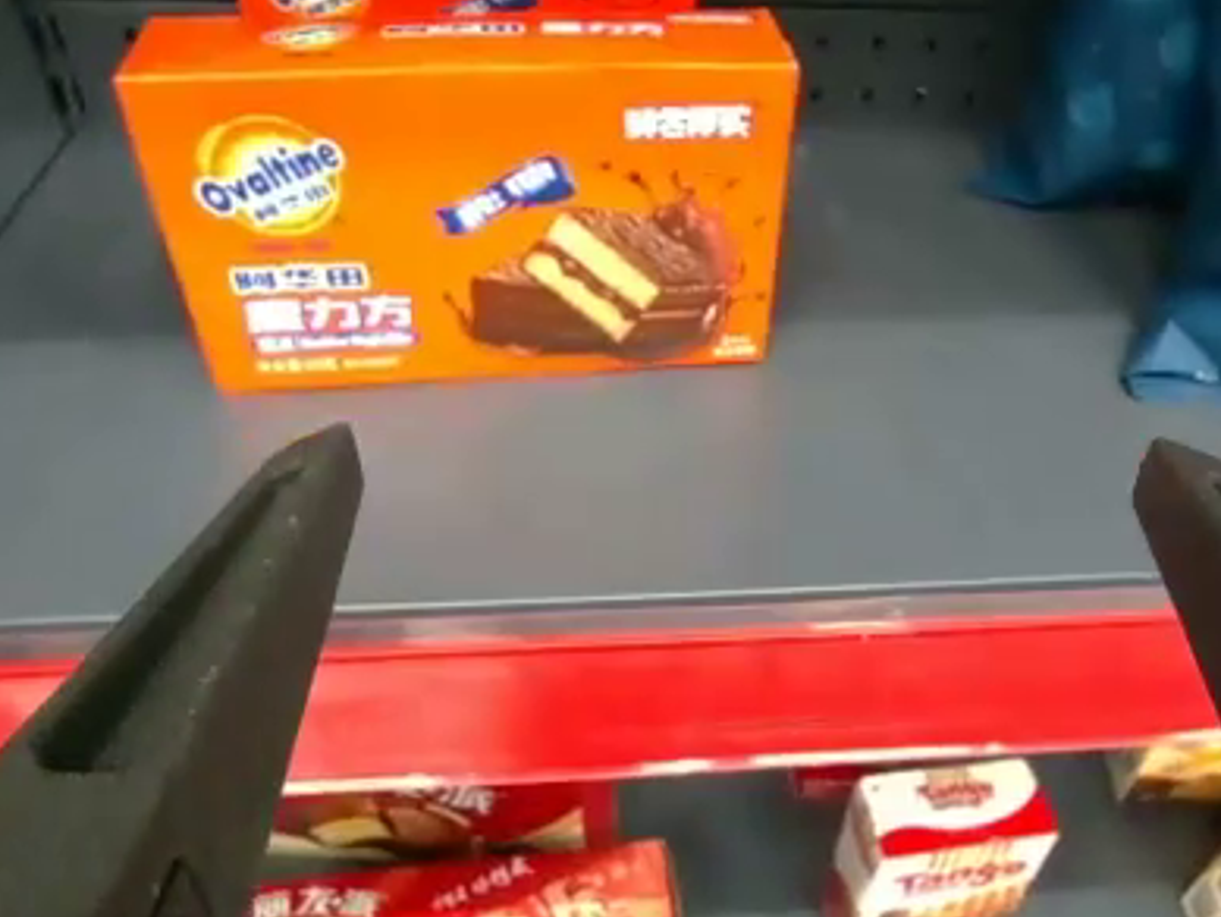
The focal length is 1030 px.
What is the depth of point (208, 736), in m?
0.08
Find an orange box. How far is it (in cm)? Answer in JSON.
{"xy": [453, 199], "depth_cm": 28.8}
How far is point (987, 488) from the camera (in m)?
0.31
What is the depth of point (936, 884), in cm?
56.2
